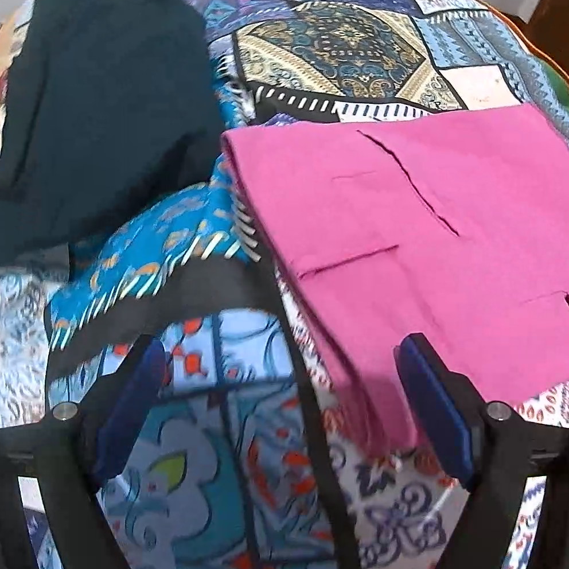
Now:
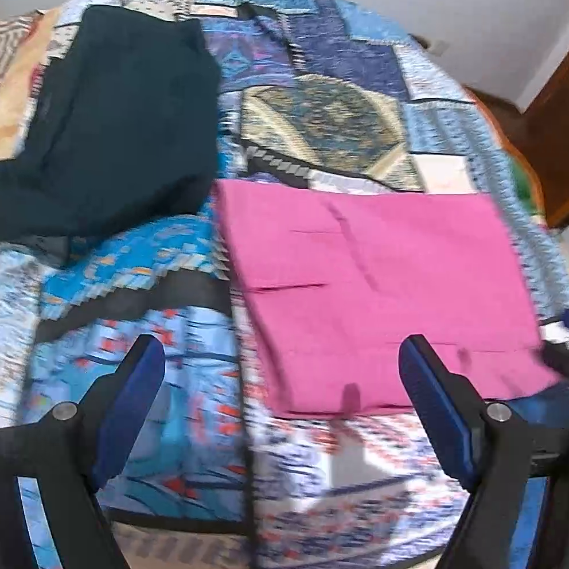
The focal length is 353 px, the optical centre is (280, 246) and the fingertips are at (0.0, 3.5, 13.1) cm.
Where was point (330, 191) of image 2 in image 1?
[363, 122]
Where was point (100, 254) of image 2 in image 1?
[103, 256]
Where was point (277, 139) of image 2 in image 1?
[287, 74]
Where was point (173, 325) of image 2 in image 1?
[199, 343]
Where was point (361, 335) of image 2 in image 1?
[449, 309]
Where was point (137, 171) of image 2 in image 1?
[125, 147]
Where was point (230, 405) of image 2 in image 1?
[299, 451]
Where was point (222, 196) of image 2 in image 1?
[235, 151]
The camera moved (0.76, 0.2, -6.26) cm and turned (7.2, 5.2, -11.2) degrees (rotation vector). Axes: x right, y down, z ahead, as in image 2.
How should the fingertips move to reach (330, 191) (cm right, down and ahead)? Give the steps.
Match in image 1: (363, 122)
Lens distortion: too large to triangulate
Depth ≈ 36.4 cm
Right of the camera = (x - centre x) × depth / focal length = (330 - 280) × 36.4 / 353 = 5.2 cm
Down from the camera = (y - centre y) × depth / focal length = (191 - 246) × 36.4 / 353 = -5.7 cm
From the fingertips = (right, down, depth) - fingertips = (5.2, -5.7, 36.4) - (0.0, 3.5, 13.1) = (5.2, -9.2, 23.3) cm
Between the fingers? no
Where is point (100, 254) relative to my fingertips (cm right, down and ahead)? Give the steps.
Match in image 1: (103, 256)
Lens distortion: too large to triangulate
Depth ≈ 28.3 cm
Right of the camera ≈ -16.0 cm
Down from the camera ≈ 0.7 cm
From the fingertips = (right, down, depth) - fingertips = (-16.0, 0.7, 28.3) - (0.0, 3.5, 13.1) = (-16.0, -2.8, 15.2) cm
Between the fingers? no
